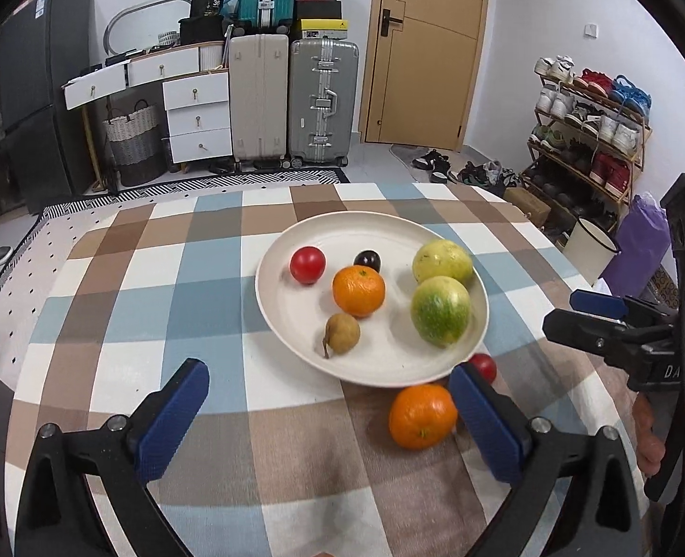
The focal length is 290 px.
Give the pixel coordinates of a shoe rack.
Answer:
(591,124)

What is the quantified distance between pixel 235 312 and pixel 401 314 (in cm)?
14.0

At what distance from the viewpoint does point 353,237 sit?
306 millimetres

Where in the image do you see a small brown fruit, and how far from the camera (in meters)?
[342,332], 0.196 meters

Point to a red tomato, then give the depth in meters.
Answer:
[307,264], 0.238 meters

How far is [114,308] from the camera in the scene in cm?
21.2

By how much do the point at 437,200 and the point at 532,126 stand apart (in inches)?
76.08

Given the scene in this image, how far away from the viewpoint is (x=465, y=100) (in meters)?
2.022

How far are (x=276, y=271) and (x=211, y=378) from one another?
10.9 centimetres

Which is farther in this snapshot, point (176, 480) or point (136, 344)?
point (136, 344)

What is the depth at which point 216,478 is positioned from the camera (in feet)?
0.438

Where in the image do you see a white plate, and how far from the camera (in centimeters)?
[290,308], 23.4 centimeters

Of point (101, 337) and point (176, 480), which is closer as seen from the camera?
point (176, 480)

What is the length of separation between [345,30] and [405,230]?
5.121ft

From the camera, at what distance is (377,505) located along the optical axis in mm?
133

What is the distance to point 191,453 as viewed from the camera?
0.142 m

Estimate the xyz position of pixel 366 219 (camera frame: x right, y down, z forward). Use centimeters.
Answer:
(2.6, -6.4, 30.9)

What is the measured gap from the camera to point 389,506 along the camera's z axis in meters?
0.133

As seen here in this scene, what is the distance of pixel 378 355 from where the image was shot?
0.691 ft

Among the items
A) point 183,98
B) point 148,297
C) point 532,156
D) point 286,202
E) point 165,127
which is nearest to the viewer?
point 148,297

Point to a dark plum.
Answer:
(367,261)

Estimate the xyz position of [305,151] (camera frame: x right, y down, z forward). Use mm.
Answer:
(-206, -720, 1521)
